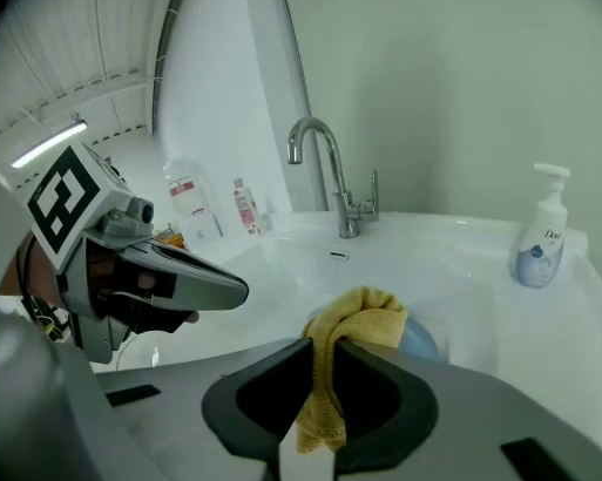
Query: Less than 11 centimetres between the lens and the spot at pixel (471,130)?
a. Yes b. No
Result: b. No
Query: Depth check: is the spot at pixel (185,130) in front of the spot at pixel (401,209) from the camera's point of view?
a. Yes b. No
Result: b. No
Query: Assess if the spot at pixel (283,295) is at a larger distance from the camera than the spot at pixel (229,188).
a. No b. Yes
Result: a. No
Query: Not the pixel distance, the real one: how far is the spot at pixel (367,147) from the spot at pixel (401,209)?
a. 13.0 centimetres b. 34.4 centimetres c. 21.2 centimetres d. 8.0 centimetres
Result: c. 21.2 centimetres
